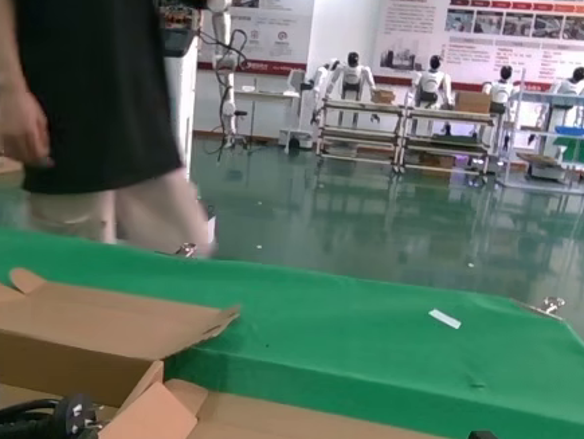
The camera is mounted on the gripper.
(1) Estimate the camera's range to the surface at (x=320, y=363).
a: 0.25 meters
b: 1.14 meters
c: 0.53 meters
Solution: c
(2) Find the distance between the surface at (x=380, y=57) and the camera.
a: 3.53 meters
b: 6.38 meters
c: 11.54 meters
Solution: b
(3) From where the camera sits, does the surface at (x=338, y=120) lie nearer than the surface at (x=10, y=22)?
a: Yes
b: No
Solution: b
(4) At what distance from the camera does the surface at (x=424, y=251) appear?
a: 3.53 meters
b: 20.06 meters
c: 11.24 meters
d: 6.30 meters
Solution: a
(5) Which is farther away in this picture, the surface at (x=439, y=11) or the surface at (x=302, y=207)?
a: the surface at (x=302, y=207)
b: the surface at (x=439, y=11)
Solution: b
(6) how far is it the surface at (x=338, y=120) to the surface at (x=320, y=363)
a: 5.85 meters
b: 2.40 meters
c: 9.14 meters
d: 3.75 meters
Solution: a
